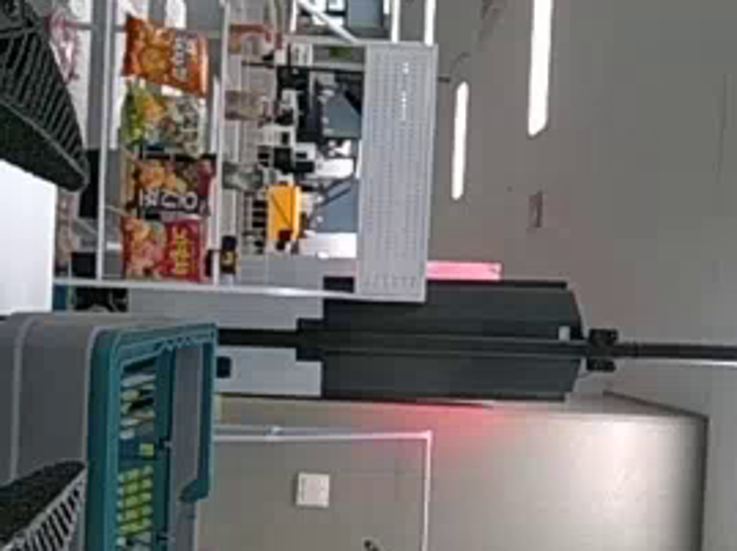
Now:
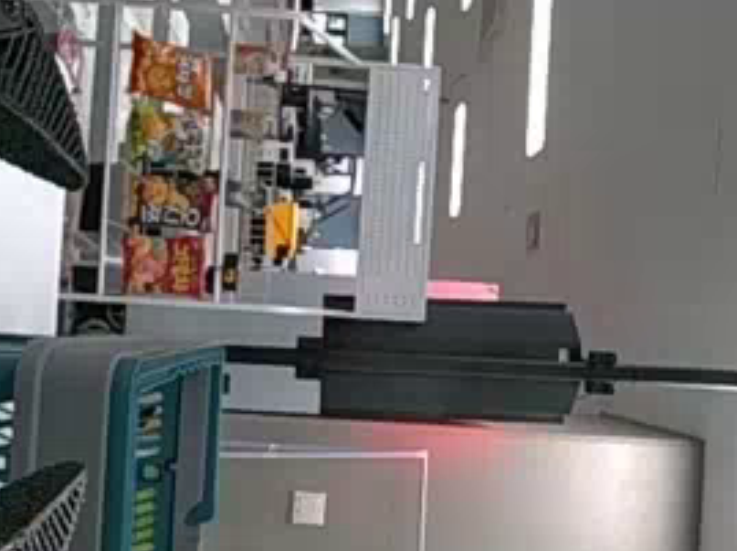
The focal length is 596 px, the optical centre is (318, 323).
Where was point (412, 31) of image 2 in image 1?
[412, 10]
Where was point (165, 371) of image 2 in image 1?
[150, 345]
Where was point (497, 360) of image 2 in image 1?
[497, 339]
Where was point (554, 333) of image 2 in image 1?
[555, 311]
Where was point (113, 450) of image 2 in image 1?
[95, 417]
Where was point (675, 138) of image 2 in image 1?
[678, 113]
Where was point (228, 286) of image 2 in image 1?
[227, 269]
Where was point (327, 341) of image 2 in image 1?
[327, 322]
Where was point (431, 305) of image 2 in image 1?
[431, 285]
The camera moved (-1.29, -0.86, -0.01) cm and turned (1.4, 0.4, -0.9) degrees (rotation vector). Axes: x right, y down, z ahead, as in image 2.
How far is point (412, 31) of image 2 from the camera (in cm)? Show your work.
In image 1: (412, 10)
Lens distortion: small
Corrected for the turn = (412, 10) rotated by (-1.4, -0.4, 0.9) degrees = (411, 30)
Shift in x = 411 − 412 = -1 px, too small to triangulate
Estimated depth ≈ 588.8 cm
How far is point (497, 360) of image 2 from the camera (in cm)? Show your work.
In image 1: (497, 339)
Lens distortion: small
Corrected for the turn = (497, 339) rotated by (-1.4, -0.4, 0.9) degrees = (492, 356)
Shift in x = 492 − 497 = -5 px, too small to triangulate
Estimated depth ≈ 155.5 cm
